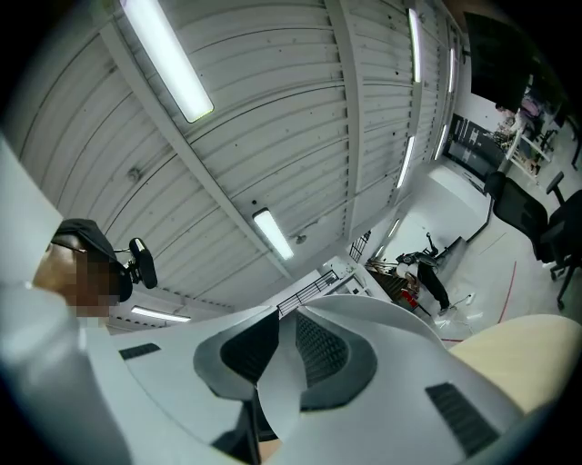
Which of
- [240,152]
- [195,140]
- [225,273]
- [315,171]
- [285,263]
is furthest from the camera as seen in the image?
[285,263]

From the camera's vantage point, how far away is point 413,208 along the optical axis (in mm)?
3888

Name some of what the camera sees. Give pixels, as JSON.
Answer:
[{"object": "shade", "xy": [400, 336]}]

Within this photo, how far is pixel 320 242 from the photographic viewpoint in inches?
137.20

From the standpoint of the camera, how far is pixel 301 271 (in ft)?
12.481

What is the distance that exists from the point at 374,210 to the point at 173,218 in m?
4.635

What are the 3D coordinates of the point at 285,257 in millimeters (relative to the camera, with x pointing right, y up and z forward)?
(-54, -342, 2337)

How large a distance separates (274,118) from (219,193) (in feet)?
3.157

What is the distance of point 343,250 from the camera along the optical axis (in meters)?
3.657

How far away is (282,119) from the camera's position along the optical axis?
1.201m

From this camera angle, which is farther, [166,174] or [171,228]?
[171,228]

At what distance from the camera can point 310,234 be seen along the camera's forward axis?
2984 millimetres

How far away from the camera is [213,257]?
2046mm

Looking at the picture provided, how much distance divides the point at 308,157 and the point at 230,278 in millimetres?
2583

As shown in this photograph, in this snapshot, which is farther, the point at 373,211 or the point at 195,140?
the point at 373,211

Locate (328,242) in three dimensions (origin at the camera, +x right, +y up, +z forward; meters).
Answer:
(1.102, -0.125, 3.682)

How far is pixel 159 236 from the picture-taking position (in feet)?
4.421

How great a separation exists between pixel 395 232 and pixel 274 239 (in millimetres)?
6076
